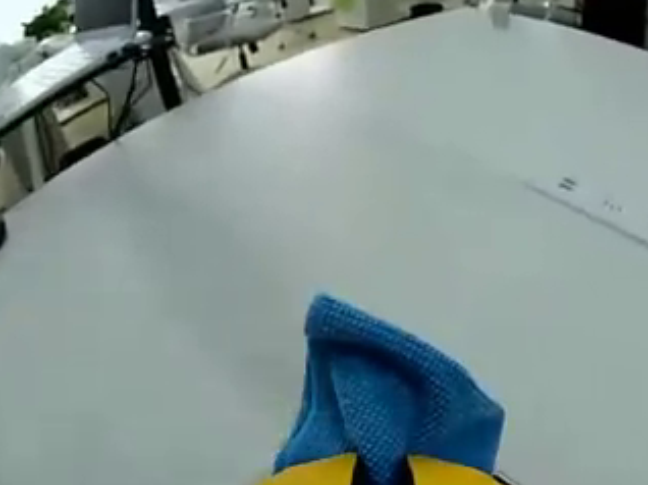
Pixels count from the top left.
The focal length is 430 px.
**Question:** Compute the depth of pixel (94, 119) in camera coordinates. Use m. Just the number.
**Answer:** 3.053

**Question:** Say the depth of pixel (512, 378). Use m. Just the number.
**Answer:** 0.198

**Question:** Range to pixel (416, 170) in m? Just the number.
**Answer:** 0.351

**Question:** What's the distance from my viewpoint to pixel (337, 76) in m? Just the number.
**Answer:** 0.551

